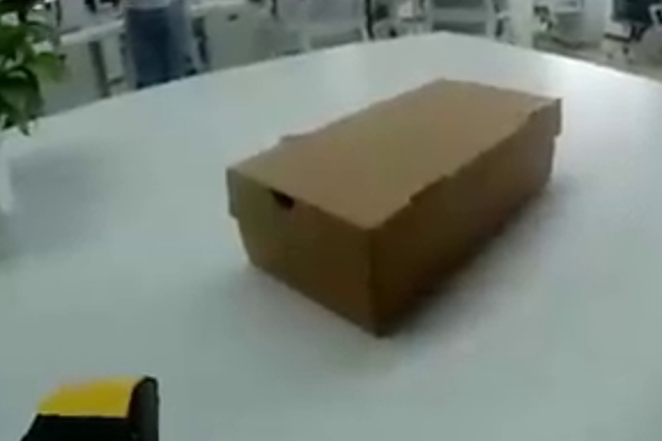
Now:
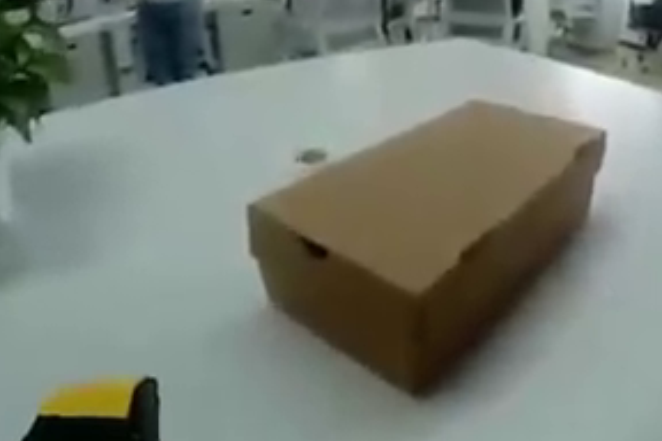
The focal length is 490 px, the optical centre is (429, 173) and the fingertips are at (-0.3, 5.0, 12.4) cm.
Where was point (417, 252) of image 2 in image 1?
[373, 200]
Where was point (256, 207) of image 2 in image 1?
[234, 171]
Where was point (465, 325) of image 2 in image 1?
[424, 272]
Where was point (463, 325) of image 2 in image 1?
[422, 272]
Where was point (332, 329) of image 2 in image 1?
[303, 281]
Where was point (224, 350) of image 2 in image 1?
[208, 308]
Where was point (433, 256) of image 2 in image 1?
[387, 201]
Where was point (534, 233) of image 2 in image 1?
[491, 188]
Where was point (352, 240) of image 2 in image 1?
[315, 189]
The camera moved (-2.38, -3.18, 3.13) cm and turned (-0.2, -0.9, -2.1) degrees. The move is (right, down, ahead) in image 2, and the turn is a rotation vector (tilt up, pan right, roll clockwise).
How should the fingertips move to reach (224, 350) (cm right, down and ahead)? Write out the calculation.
Same point in image 1: (208, 308)
Lens distortion: too large to triangulate
Depth ≈ 31.5 cm
Right of the camera ≈ -14.9 cm
Down from the camera ≈ 12.8 cm
From the fingertips = (right, down, depth) - fingertips = (-14.9, 12.8, 31.5) - (-0.3, 5.0, 12.4) = (-14.6, 7.8, 19.1) cm
Is that point where the fingertips would close? no
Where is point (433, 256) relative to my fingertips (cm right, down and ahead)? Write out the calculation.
Same point in image 1: (387, 201)
Lens distortion: small
With the camera's turn undone = (387, 201) rotated by (0.2, 0.9, 2.1) degrees = (394, 198)
Parallax in y = 198 - 256 = -58 px
Pixels from centre = 198 - 173 = 25 px
Depth = (focal length · move down - pixels from centre · move ahead) / parallax = (490 · (-3.18) - 25 · 3.13) / (-58) = (-1558.2 - 78.25) / (-58) = -1636.45 / (-58) = 28.2 cm
Right of the camera = (x - centre x) · depth / focal length = (433 - 429) · 28.2 / 490 = 0.2 cm
Down from the camera = (y - centre y) · depth / focal length = (256 - 173) · 28.2 / 490 = 4.8 cm
From the fingertips = (right, down, depth) - fingertips = (0.2, 4.8, 28.2) - (-0.3, 5.0, 12.4) = (0.5, -0.2, 15.8) cm
Is that point where the fingertips would close? no
